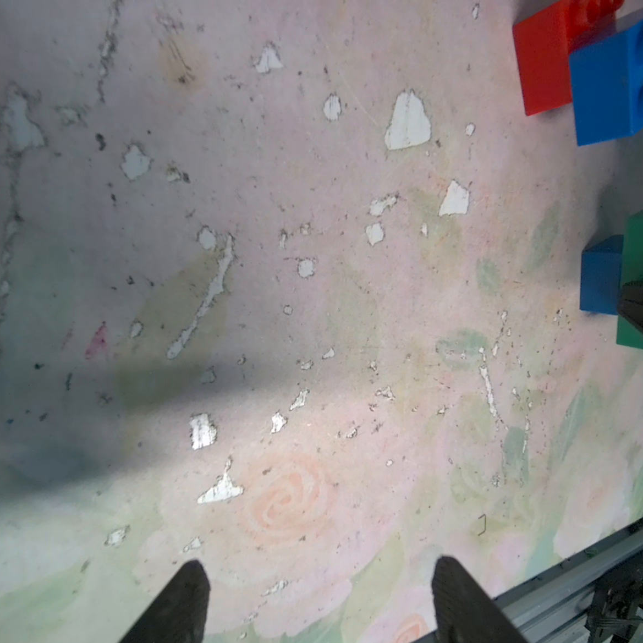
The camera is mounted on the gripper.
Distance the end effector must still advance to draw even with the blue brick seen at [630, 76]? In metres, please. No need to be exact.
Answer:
0.09 meters
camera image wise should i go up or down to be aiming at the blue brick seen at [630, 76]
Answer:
Up
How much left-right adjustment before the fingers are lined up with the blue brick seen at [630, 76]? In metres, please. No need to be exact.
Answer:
0.10 meters to the right
